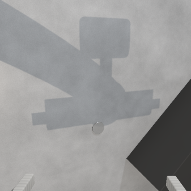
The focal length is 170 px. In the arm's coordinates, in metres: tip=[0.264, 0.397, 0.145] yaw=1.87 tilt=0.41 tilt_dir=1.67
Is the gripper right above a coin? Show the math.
Coin: pixel (98, 127)
Going straight down, the gripper lands at: (66, 125)
Offset right in the image: about 0.044 m
Offset up in the image: about -0.009 m
Image right, in the arm's axes = (cos(yaw), sin(yaw)) = (cos(1.87), sin(1.87)) = (-0.295, 0.956)
Image up, in the arm's axes = (-sin(yaw), cos(yaw)) = (-0.956, -0.295)
Move = offset right * image right + offset up * image up = 0.044 * (-0.295, 0.956) + (-0.009) * (-0.956, -0.295) = (-0.004, 0.045) m
New position = tip + move = (0.264, 0.397) + (-0.004, 0.045) = (0.260, 0.442) m
Distance to move = sqrt((-0.004)^2 + 0.045^2) = 0.045 m
Lined up (within 0.02 m)? 0.045 >= 0.02, so no
